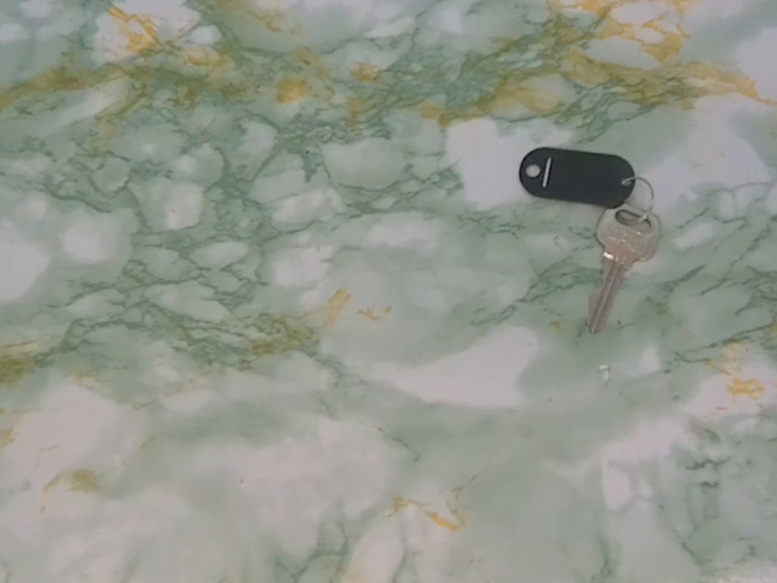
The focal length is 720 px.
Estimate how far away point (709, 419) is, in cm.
26.8
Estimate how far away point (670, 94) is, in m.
0.315
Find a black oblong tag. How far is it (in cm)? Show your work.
Location: (559, 172)
Opposite edges: (519, 167), (632, 184)
Size in pixels = sqrt((632 - 519)^2 + (184 - 167)^2) = 114 px
Actual size ≈ 4.7 cm
Depth = focal length * actual size / size in pixels = 720 * 4.7 / 114 = 29.7 cm
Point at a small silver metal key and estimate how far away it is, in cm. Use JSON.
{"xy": [632, 226], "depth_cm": 29.3}
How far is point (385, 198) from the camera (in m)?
0.308
